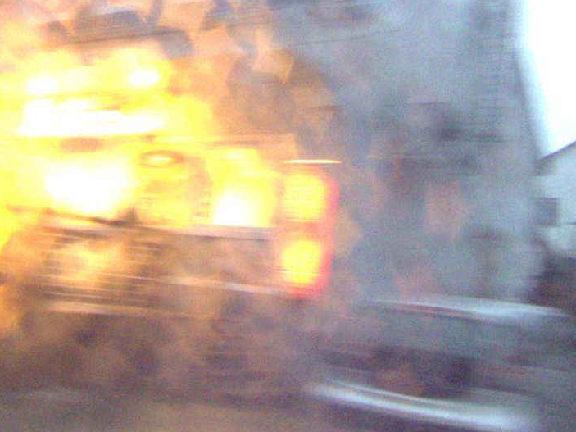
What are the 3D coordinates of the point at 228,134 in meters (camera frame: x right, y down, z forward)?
(-0.78, -1.00, 10.78)

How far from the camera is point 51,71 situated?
11291mm

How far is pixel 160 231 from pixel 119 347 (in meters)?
2.15

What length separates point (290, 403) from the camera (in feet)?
30.4

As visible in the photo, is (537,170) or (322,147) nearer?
(322,147)

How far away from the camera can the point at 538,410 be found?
5523 millimetres

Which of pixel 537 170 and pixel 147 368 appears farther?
pixel 537 170

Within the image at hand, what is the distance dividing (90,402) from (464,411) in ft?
14.4

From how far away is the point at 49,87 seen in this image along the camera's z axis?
12169mm

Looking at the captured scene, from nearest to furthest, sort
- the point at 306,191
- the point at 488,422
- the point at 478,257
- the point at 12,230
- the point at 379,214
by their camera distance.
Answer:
the point at 488,422
the point at 12,230
the point at 306,191
the point at 379,214
the point at 478,257

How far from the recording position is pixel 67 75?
11337 millimetres

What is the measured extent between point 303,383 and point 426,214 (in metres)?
3.67

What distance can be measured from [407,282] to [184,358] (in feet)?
12.7

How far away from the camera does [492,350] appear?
18.4ft

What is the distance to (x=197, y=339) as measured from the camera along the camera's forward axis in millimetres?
9370

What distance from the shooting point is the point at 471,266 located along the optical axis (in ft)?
45.1

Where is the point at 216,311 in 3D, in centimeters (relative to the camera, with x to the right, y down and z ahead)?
(-92, 121, 1044)

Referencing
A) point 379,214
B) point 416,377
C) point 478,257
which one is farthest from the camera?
point 478,257

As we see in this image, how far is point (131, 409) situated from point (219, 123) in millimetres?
4133

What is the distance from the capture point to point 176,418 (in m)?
8.14

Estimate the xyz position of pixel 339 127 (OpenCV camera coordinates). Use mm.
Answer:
(626, -1013, 9910)

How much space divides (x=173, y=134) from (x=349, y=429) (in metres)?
6.35

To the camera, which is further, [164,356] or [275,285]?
[275,285]
